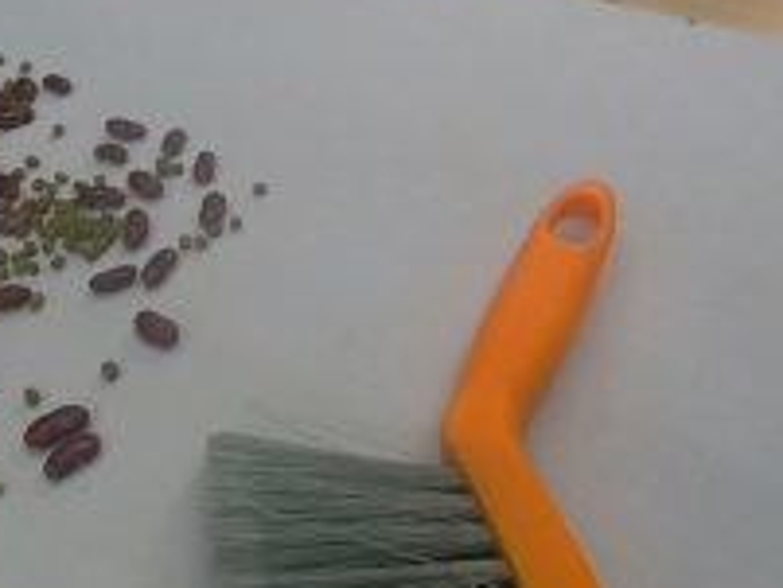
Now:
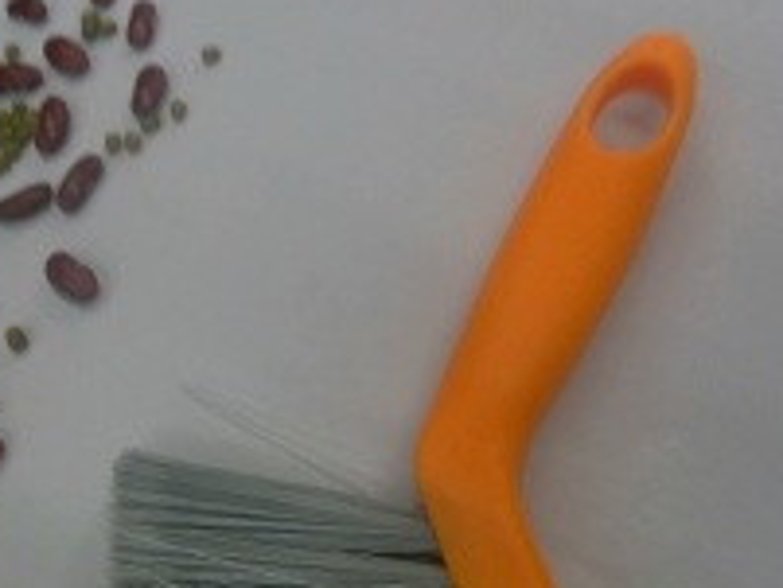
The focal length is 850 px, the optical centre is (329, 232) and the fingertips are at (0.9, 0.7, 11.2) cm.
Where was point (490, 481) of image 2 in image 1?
[503, 436]
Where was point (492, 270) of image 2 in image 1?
[487, 316]
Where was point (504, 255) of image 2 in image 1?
[495, 305]
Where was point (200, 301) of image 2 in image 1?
[262, 346]
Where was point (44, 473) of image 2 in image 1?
[136, 465]
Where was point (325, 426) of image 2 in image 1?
[366, 426]
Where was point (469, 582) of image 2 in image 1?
[494, 504]
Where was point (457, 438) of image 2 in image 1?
[476, 408]
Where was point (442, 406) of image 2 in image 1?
[461, 394]
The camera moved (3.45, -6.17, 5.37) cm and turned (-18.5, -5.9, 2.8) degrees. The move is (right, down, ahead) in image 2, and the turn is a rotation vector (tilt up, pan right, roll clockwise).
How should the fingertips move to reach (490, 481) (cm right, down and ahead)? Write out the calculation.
In image 1: (503, 436)
Lens distortion: small
With the camera's turn undone = (503, 436) rotated by (18.5, 5.9, -2.8) degrees = (595, 148)
Parallax in y = 148 - 481 = -333 px
Pixels from centre = 148 - 232 = -84 px
Depth = (focal length * move down - pixels from centre * move ahead) / parallax = (850 * (-6.17) - (-84) * 5.37) / (-333) = (-5244.5 - (-451.08)) / (-333) = -4793.42 / (-333) = 14.4 cm
Right of the camera = (x - centre x) * depth / focal length = (490 - 329) * 14.4 / 850 = 2.7 cm
Down from the camera = (y - centre y) * depth / focal length = (481 - 232) * 14.4 / 850 = 4.2 cm
From the fingertips = (right, down, depth) - fingertips = (2.7, 4.2, 14.4) - (0.9, 0.7, 11.2) = (1.8, 3.5, 3.2) cm
Would closing now pinch that exact spot? no
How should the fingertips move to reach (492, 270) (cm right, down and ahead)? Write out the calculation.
In image 1: (487, 316)
Lens distortion: small
With the camera's turn undone = (487, 316) rotated by (18.5, 5.9, -2.8) degrees = (582, 26)
Parallax in y = 26 - 270 = -244 px
Pixels from centre = 26 - 232 = -206 px
Depth = (focal length * move down - pixels from centre * move ahead) / parallax = (850 * (-6.17) - (-206) * 5.37) / (-244) = (-5244.5 - (-1106.22)) / (-244) = -4138.28 / (-244) = 17.0 cm
Right of the camera = (x - centre x) * depth / focal length = (492 - 329) * 17.0 / 850 = 3.3 cm
Down from the camera = (y - centre y) * depth / focal length = (270 - 232) * 17.0 / 850 = 0.8 cm
From the fingertips = (right, down, depth) - fingertips = (3.3, 0.8, 17.0) - (0.9, 0.7, 11.2) = (2.4, 0.1, 5.8) cm
Would closing now pinch that exact spot? no
